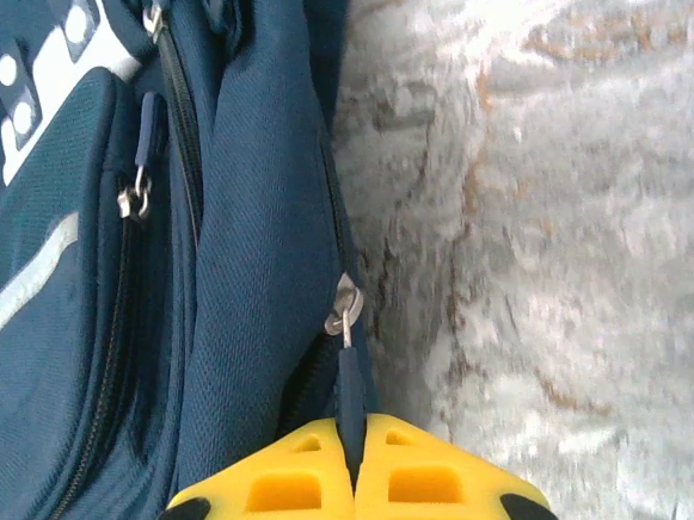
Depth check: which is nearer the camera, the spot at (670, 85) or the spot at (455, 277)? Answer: the spot at (670, 85)
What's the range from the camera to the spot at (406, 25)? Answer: 17 centimeters
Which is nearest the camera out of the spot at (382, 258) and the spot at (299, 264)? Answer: the spot at (299, 264)
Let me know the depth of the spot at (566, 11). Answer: 13 centimeters
